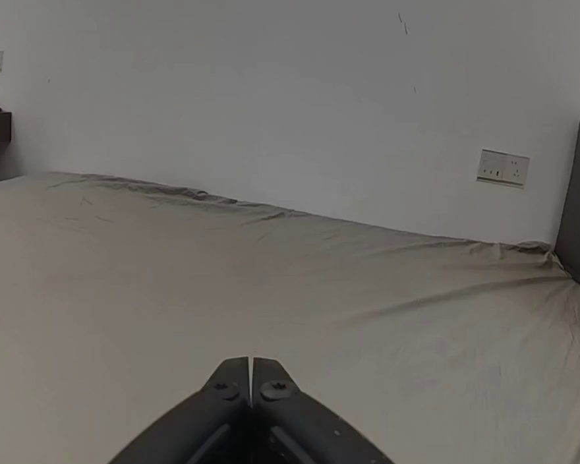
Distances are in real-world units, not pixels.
est. distance pixel <229, 192> to pixel <33, 159>	96 centimeters
pixel <366, 93> distance to camera	111 centimeters
pixel <528, 97> depth	101 centimeters
pixel <229, 192> z distance from camera	128 centimeters
